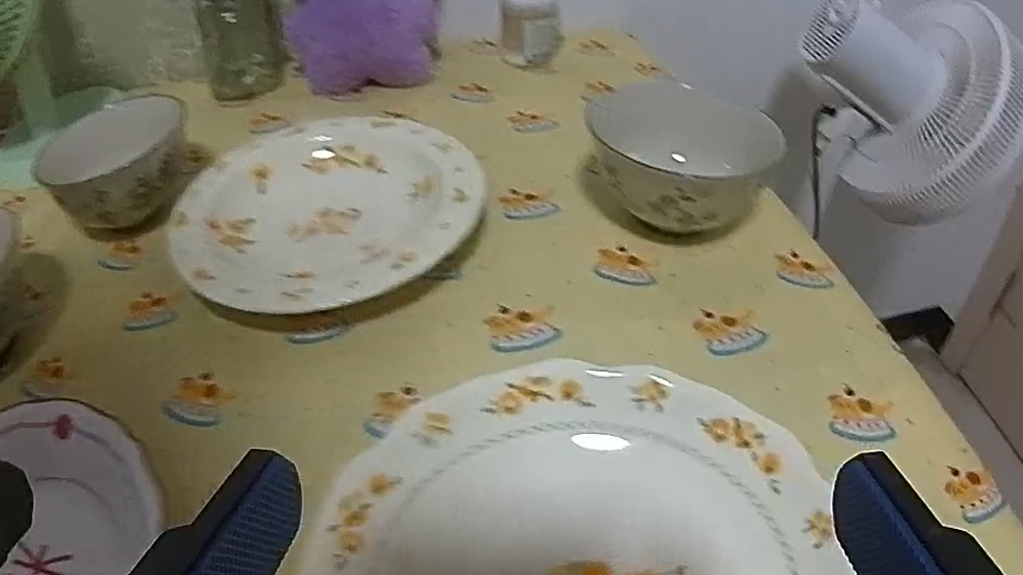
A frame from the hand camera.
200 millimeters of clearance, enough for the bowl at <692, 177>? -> Yes
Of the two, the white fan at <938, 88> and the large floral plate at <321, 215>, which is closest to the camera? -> The large floral plate
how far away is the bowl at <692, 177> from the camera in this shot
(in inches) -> 14.0 inches
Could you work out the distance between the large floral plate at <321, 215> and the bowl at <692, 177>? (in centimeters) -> 24.3 centimeters
